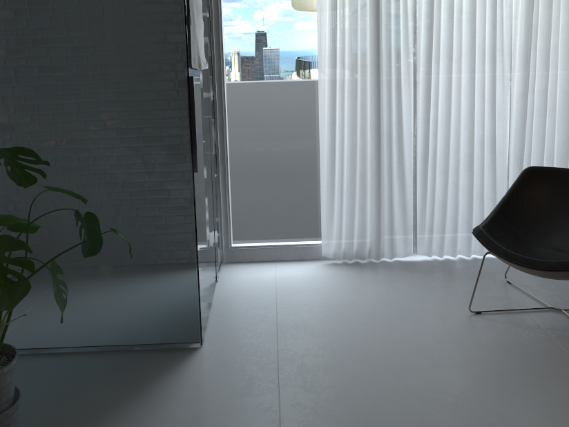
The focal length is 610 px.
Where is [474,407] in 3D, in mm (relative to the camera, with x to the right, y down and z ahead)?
(726, 734, 2416)

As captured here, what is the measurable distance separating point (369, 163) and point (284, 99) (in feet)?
2.28

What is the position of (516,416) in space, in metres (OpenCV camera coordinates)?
(0.86, 0.75, 2.35)

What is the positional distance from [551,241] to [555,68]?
1199mm

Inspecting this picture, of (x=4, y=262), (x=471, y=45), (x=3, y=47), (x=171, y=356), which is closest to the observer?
(x=4, y=262)

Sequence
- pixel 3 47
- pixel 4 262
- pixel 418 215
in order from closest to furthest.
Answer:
pixel 4 262 → pixel 3 47 → pixel 418 215

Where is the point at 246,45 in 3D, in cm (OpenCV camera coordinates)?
(-24, -108, 383)

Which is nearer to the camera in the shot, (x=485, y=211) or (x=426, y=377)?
(x=426, y=377)

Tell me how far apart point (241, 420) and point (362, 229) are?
74.2 inches

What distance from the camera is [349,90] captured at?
3812 millimetres

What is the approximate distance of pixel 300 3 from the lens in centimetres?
377

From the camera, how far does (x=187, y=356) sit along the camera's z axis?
287 cm

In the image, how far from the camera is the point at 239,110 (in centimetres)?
394

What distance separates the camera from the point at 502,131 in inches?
153

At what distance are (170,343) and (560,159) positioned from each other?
2.71 meters

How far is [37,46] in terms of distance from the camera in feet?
8.54

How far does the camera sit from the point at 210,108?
3605 millimetres

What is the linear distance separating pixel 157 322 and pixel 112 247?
1.35 feet

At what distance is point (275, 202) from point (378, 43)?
1233mm

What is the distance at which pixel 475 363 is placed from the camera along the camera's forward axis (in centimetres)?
274

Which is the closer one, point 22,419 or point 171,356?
point 22,419

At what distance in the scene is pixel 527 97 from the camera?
378 centimetres

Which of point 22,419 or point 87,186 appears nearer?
point 22,419
